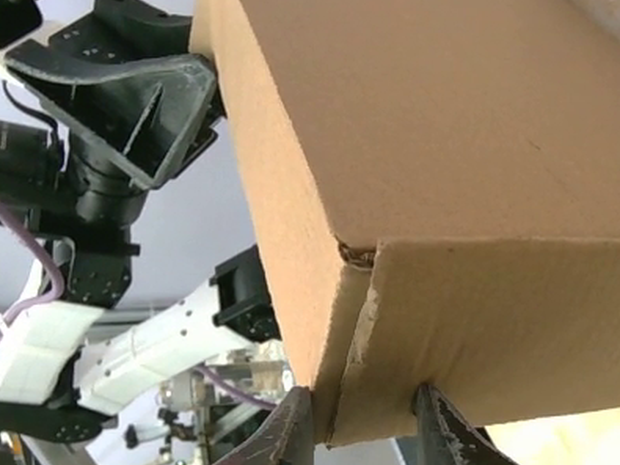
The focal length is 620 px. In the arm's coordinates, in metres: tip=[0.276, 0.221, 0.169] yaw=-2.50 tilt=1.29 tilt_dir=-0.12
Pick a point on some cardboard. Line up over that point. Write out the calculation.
Cardboard: pixel (504, 214)
Going straight down, the gripper lands at: (389, 396)
Error right in the image ≈ 0.020 m
Error up in the image ≈ 0.044 m
Image right, in the arm's axes = (cos(yaw), sin(yaw)) = (cos(-2.50), sin(-2.50)) = (-0.801, -0.598)
Image up, in the arm's axes = (-sin(yaw), cos(yaw)) = (0.598, -0.801)
Move = error right · image right + error up · image up = 0.020 · (-0.801, -0.598) + 0.044 · (0.598, -0.801) = (0.010, -0.047) m
New position = tip + move = (0.276, 0.221) + (0.010, -0.047) = (0.286, 0.174) m
Length of the move = √(0.010² + (-0.047)²) = 0.048 m
Lined up before moving (within 0.02 m)? 0.048 ≥ 0.02, so no
